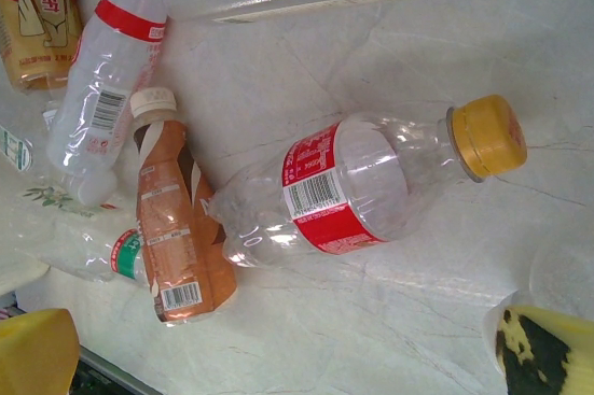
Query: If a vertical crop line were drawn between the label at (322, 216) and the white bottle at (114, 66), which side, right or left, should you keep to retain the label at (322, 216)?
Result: Right
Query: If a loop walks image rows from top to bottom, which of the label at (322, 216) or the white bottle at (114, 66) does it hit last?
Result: The label
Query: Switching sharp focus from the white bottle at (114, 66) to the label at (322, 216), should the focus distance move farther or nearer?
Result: Nearer
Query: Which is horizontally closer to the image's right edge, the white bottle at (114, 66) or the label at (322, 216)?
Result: The label
